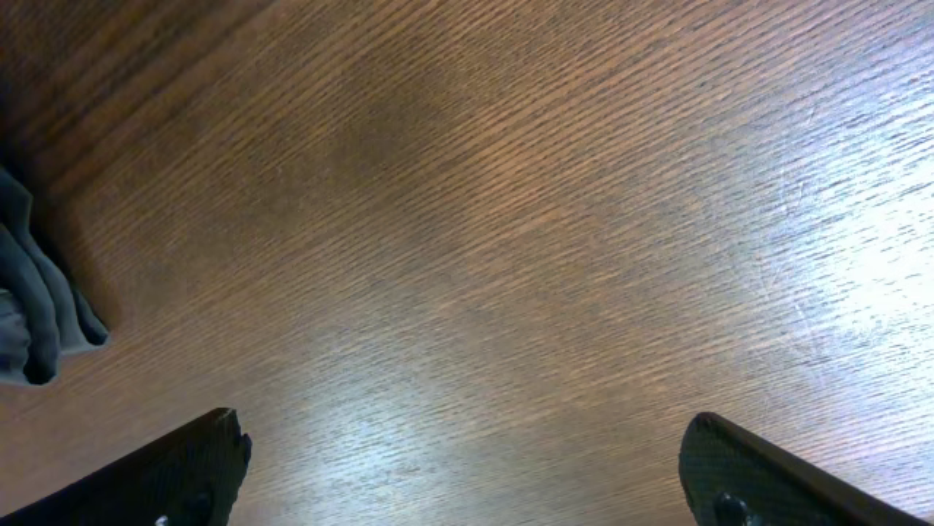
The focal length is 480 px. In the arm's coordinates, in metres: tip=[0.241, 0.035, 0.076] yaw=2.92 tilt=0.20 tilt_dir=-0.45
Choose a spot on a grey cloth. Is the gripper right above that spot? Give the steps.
Grey cloth: pixel (53, 328)
Spot straight below the gripper: (511, 265)
Offset right in the image ≈ -0.217 m
Offset up in the image ≈ -0.047 m
Image right, in the arm's axes = (cos(yaw), sin(yaw)) = (cos(2.92), sin(2.92)) = (-0.976, 0.220)
Image up, in the arm's axes = (-sin(yaw), cos(yaw)) = (-0.220, -0.976)
Move = offset right × image right + offset up × image up = -0.217 × (-0.976, 0.220) + (-0.047) × (-0.220, -0.976) = (0.222, -0.002) m
Target = tip + move = (0.241, 0.035) + (0.222, -0.002) = (0.463, 0.033) m
Length of the move = √(0.222² + (-0.002)²) = 0.222 m
Lined up (within 0.02 m)? 0.222 ≥ 0.02, so no
